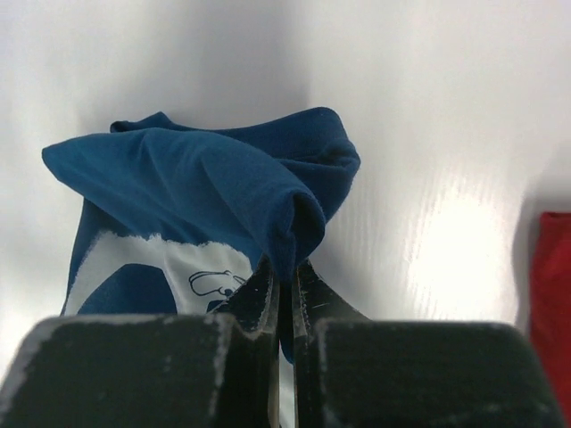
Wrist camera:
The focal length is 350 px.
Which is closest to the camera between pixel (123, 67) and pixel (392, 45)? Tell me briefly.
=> Out of pixel (123, 67) and pixel (392, 45), closest to the camera is pixel (392, 45).
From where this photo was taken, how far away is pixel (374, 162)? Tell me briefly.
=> Pixel (374, 162) has a depth from the camera of 23.8 centimeters.
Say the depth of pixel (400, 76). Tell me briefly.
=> Looking through the camera, pixel (400, 76) is about 22.4 centimeters away.
